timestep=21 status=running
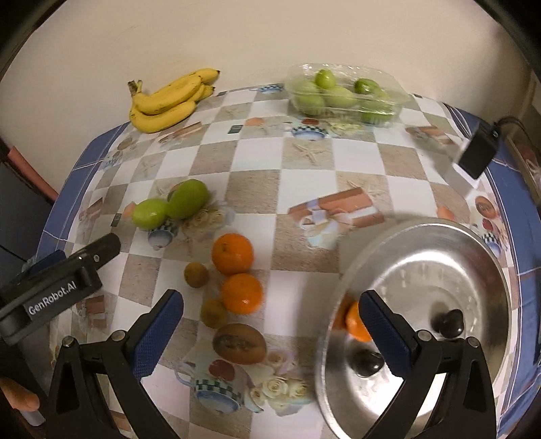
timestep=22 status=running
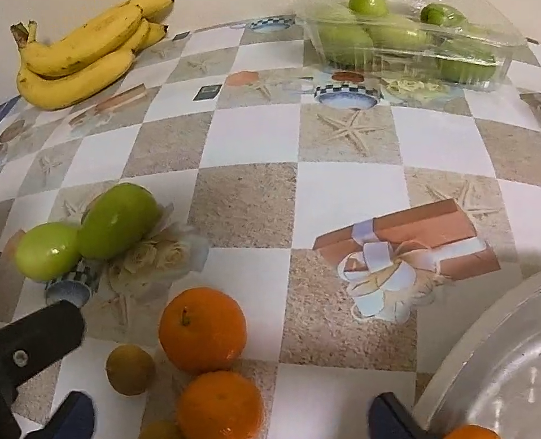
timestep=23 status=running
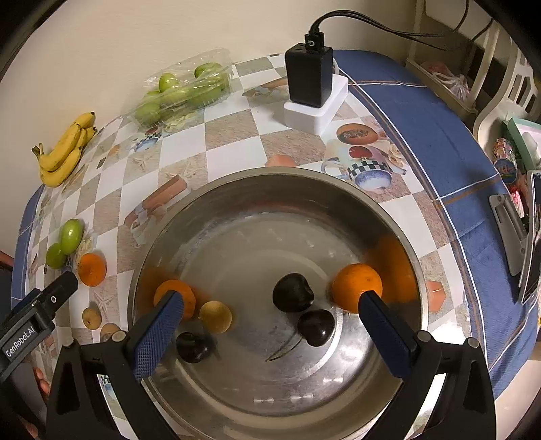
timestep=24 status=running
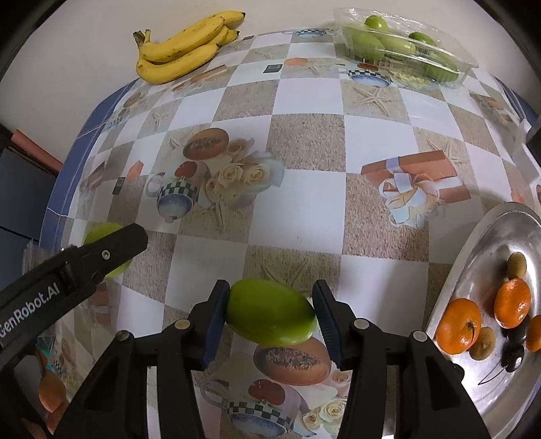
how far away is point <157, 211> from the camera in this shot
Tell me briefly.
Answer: It's 18 centimetres away.
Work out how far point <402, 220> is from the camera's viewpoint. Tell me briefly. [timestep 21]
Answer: The camera is 19 centimetres from point <402, 220>.
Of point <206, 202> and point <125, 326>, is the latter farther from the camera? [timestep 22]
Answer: no
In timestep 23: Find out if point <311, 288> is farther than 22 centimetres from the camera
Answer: no
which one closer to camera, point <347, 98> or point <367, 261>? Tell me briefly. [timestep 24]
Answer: Point <367, 261>, it seems.
